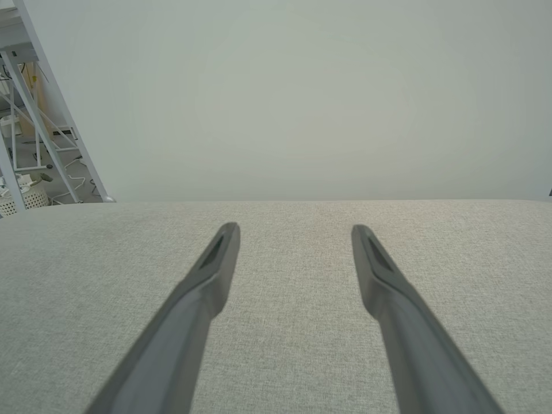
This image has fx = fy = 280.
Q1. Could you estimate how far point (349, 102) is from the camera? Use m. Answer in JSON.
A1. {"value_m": 0.559}

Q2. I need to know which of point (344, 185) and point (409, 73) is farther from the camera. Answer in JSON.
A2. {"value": "point (344, 185)"}

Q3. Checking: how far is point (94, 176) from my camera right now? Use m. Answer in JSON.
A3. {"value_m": 0.840}

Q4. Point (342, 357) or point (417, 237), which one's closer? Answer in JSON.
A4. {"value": "point (342, 357)"}

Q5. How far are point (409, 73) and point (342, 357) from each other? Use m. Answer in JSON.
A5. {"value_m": 0.502}

